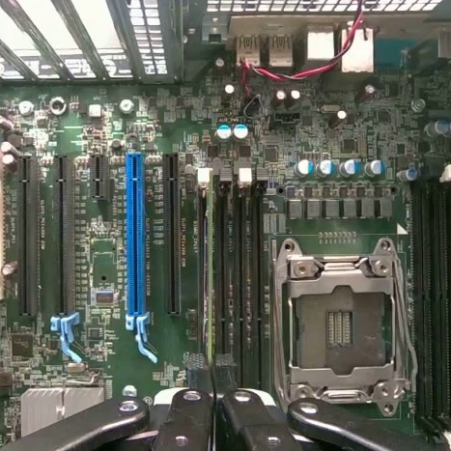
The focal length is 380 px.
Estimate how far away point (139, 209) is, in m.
0.21
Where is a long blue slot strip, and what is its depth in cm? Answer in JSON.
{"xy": [136, 321], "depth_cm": 21.1}
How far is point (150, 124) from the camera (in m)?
0.22
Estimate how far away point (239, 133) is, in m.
0.21
